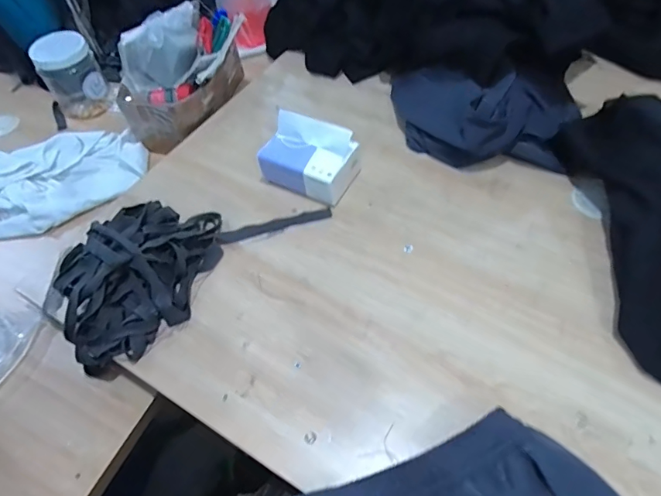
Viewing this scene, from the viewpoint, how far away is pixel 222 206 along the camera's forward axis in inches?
25.48

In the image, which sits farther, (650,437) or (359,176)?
(359,176)

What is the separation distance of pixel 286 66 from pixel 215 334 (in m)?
0.53

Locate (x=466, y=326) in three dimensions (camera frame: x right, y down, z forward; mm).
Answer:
(156, 90, 526)

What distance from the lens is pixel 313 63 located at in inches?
32.47

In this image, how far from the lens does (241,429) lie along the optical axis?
1.548 ft

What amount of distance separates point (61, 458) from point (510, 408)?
0.48 meters

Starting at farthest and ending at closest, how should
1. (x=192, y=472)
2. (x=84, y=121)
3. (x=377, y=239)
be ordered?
(x=192, y=472) → (x=84, y=121) → (x=377, y=239)

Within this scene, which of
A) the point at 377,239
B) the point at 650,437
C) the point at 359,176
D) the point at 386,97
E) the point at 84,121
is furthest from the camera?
the point at 84,121

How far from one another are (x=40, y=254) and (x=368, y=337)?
1.672ft

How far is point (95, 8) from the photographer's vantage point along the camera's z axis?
2.963 feet

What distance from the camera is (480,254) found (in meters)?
0.58

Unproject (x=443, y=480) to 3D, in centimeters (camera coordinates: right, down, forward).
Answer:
(10.1, 20.7, 41.4)

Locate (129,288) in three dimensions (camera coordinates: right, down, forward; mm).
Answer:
(-235, 47, 546)

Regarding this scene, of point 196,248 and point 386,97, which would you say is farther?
point 386,97

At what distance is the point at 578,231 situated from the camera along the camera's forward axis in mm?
586

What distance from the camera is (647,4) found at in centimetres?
72.3

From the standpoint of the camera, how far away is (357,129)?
724mm

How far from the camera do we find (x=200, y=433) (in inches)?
41.42

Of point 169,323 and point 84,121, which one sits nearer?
point 169,323

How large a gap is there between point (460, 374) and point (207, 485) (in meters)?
0.82

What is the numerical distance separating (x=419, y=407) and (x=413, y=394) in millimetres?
14

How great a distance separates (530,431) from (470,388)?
0.08 metres
